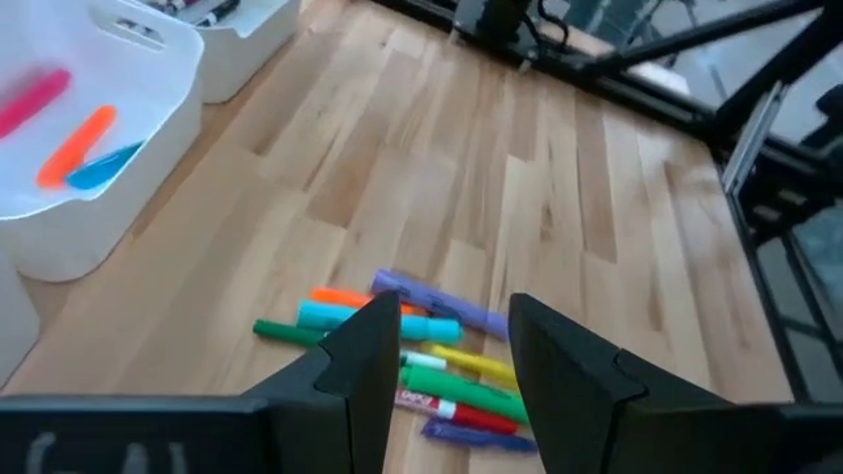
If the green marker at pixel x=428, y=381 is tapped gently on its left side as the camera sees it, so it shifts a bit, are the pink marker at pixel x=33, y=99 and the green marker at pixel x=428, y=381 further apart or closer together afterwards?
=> Further apart
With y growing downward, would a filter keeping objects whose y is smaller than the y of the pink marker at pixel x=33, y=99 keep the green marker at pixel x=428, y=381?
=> No
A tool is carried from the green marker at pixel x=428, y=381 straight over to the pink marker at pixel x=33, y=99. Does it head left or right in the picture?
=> Left
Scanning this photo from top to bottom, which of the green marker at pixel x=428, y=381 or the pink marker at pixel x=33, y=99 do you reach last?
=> The green marker
